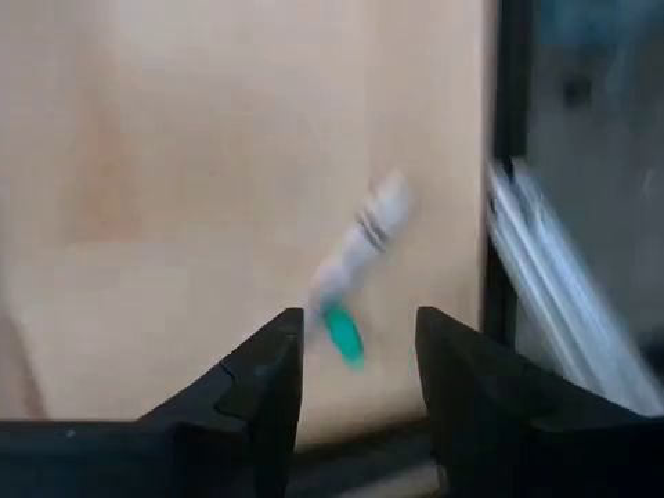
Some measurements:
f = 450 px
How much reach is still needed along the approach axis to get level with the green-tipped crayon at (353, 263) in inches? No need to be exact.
3
